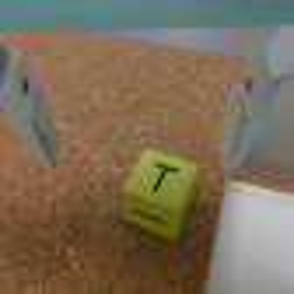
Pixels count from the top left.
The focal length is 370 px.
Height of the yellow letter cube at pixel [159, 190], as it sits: 0.034 meters.
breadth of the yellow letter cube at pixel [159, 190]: 0.035 meters.
